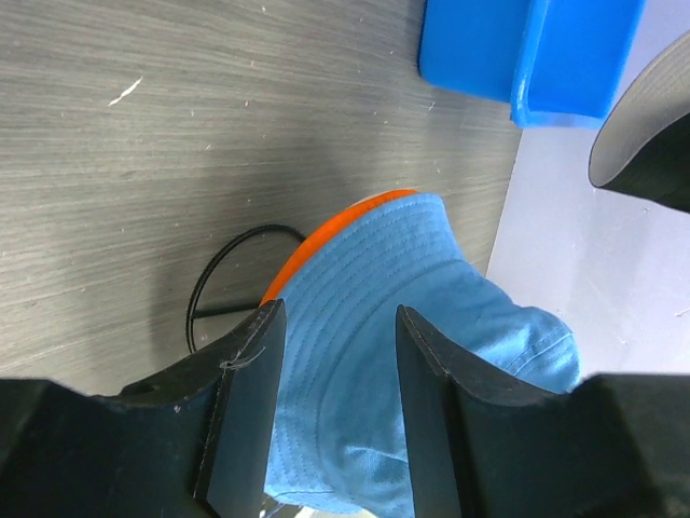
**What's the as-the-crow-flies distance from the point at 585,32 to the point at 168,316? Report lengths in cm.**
66.5 centimeters

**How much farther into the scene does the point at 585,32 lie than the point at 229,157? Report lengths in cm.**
29.6 centimeters

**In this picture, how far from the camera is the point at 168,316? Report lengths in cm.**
30.3 centimeters

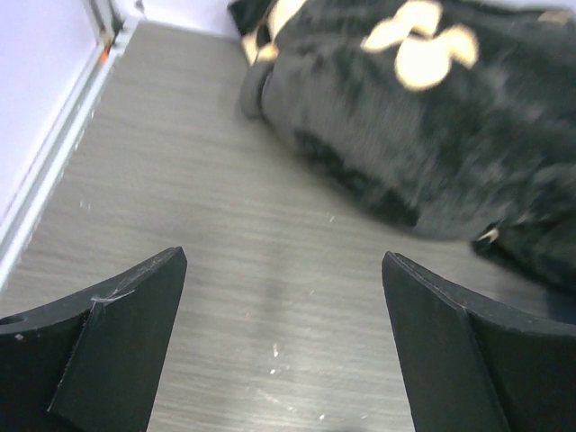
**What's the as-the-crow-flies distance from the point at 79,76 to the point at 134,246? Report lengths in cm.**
24.0 centimeters

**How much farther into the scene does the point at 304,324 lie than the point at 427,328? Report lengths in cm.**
22.2 centimeters

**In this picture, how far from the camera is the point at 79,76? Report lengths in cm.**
42.0 centimeters

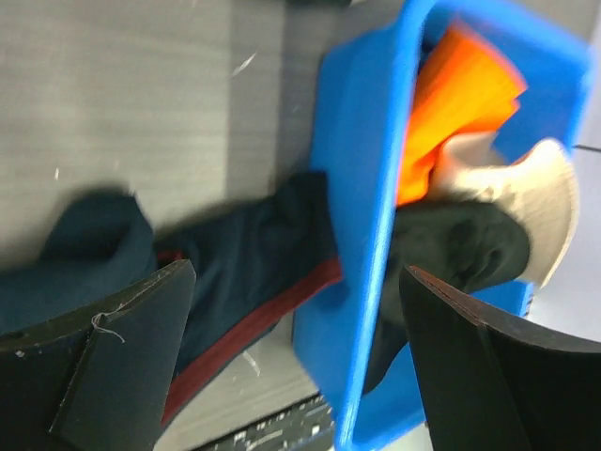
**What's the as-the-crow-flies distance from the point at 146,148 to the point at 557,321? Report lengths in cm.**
89.3 centimeters

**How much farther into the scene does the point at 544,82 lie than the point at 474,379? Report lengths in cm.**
30.9 centimeters

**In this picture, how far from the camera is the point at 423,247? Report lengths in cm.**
34.1 centimeters

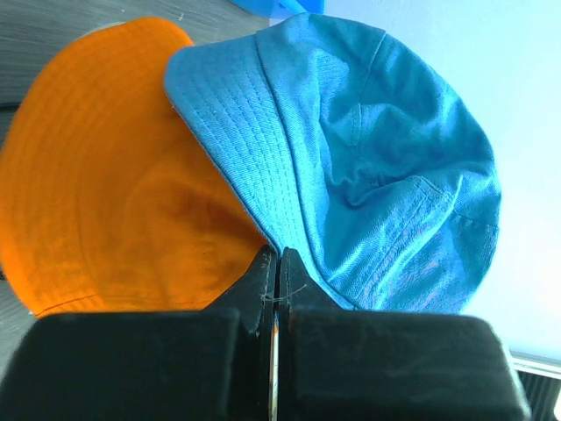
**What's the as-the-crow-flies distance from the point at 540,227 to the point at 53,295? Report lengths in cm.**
87.0 centimeters

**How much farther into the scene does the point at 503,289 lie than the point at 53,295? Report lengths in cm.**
59.1 centimeters

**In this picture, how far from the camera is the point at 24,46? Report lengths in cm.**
26.6 centimeters

